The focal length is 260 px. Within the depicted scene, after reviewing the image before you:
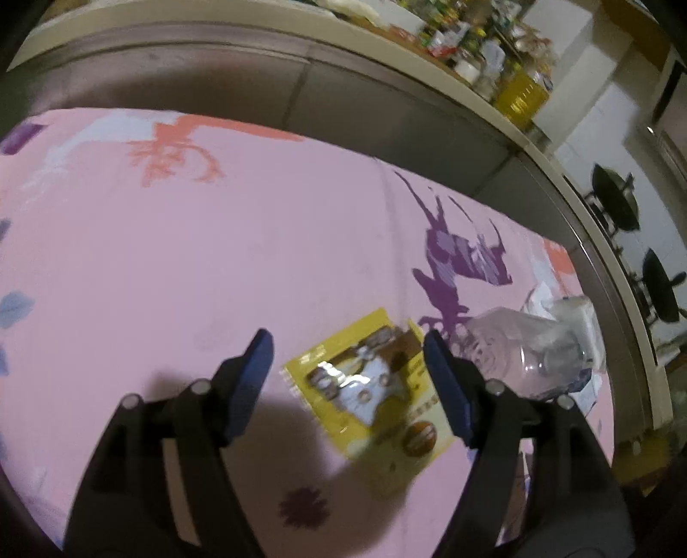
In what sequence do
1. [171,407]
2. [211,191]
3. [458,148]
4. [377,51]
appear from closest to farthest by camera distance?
1. [171,407]
2. [211,191]
3. [377,51]
4. [458,148]

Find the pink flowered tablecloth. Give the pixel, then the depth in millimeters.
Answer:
[215, 235], 147 millimeters

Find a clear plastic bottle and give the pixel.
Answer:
[528, 356]

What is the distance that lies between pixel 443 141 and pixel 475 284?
0.467 m

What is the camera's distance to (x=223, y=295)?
0.131 meters

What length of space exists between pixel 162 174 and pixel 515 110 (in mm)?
1127

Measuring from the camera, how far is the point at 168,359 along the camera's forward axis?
0.101 m

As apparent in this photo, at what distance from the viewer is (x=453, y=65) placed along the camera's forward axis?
25.85 inches

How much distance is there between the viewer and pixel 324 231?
0.612 ft

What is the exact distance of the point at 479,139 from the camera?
58.4 centimetres

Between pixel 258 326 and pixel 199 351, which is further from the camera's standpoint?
pixel 258 326

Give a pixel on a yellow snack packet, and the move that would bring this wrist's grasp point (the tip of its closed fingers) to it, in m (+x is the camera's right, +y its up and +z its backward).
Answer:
[369,386], offset (0.013, -0.028, -0.006)

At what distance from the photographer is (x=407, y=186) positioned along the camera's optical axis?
277 millimetres

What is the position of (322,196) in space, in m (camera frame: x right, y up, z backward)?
(-0.020, 0.061, -0.206)

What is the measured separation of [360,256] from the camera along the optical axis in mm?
187

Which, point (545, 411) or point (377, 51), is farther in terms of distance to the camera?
point (377, 51)

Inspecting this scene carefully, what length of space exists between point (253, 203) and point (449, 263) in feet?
0.569

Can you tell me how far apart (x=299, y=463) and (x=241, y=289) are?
96 millimetres

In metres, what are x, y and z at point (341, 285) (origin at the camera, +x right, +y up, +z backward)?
(-0.003, -0.008, -0.167)

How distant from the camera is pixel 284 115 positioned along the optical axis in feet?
1.162
